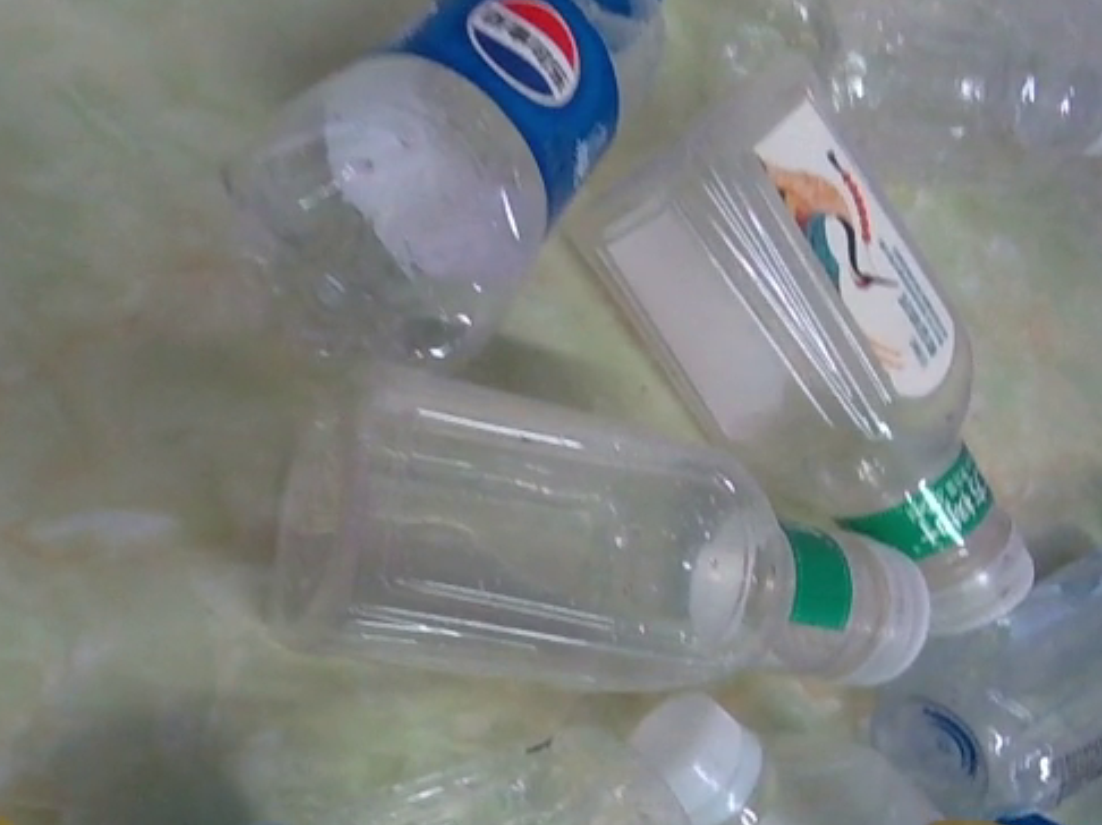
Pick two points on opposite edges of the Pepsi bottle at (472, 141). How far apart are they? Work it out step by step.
True size ≈ 5.5 cm
Edge pixels: (352, 63), (568, 204)
Size in pixels = √((568 - 352)² + (204 - 63)²) = 258 px
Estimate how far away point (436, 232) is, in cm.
17.4
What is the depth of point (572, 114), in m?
0.192
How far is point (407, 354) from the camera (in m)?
0.184
